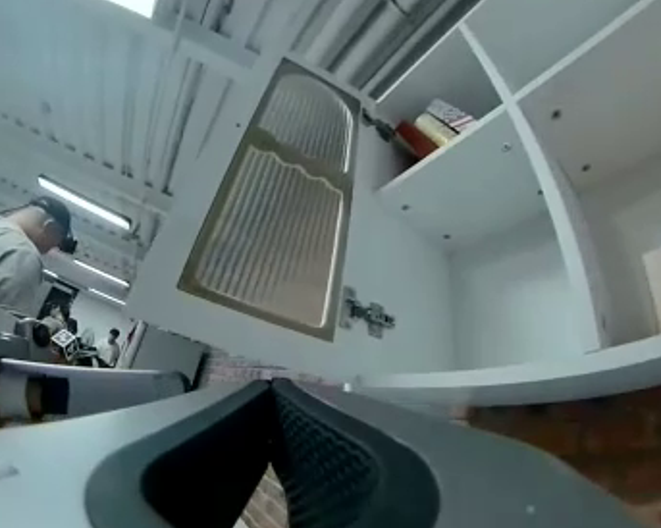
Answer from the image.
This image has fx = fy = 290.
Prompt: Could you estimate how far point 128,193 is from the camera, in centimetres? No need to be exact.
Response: 259 cm.

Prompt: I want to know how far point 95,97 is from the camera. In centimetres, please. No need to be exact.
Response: 168 cm.

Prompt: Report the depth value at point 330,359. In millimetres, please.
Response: 380 mm.

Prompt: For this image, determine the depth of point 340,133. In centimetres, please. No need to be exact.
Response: 55 cm.

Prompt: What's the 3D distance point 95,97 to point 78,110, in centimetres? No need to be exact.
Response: 34 cm.

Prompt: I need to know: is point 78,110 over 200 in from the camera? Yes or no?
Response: No.

